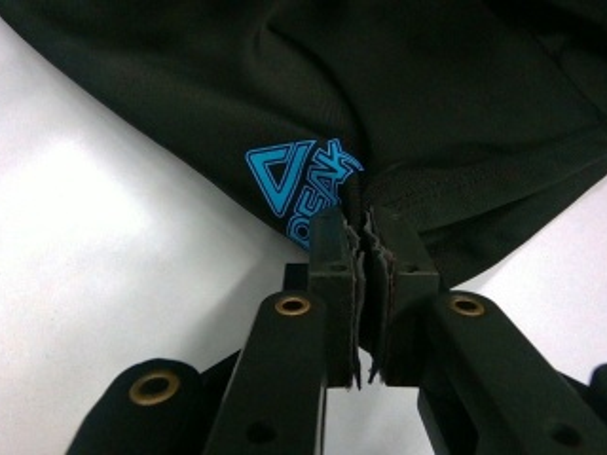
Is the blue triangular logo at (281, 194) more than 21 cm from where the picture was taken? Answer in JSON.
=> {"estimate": false}
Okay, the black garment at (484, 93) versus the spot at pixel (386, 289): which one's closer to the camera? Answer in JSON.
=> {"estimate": "spot at pixel (386, 289)"}
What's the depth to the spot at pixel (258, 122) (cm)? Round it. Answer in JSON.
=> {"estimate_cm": 15}
